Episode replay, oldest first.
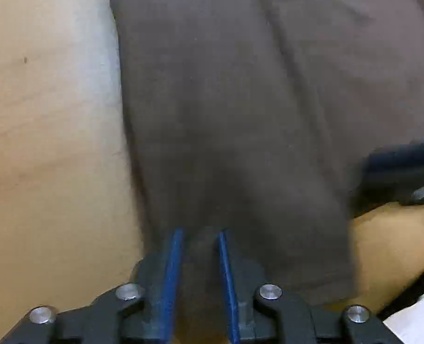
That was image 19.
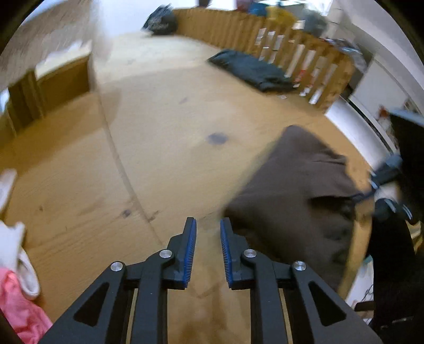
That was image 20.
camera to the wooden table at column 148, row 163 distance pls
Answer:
212mm.
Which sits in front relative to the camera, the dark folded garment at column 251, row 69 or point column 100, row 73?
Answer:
Point column 100, row 73.
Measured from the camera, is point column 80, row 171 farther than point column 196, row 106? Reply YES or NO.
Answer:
NO.
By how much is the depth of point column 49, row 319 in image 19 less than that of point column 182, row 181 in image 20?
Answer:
145mm.
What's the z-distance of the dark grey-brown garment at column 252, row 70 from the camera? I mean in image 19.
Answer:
166mm.
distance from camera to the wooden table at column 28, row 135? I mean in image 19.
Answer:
136mm.
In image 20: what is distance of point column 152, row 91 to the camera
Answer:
316mm.
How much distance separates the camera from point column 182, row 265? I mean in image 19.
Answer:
133mm.
